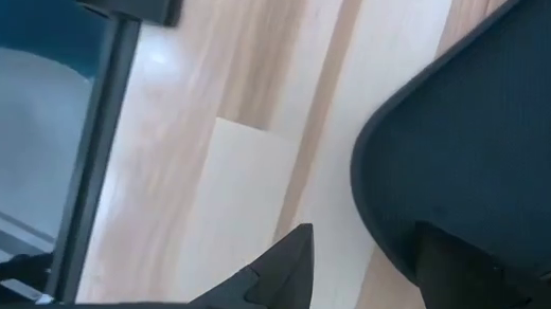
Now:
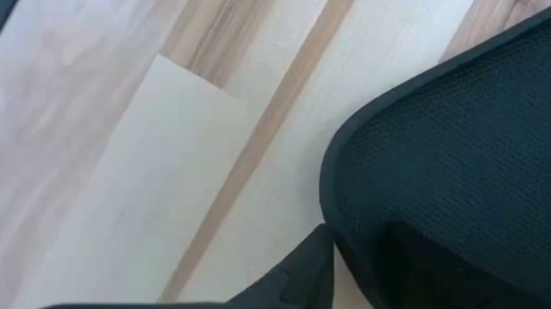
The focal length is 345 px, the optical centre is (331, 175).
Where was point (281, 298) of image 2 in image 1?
on the gripper
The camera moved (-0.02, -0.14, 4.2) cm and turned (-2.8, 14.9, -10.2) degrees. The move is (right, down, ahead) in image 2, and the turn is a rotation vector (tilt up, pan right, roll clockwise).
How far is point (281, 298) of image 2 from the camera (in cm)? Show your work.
Same point in image 1: it moves with the camera, so can't triangulate
Depth ≈ 5.9 cm
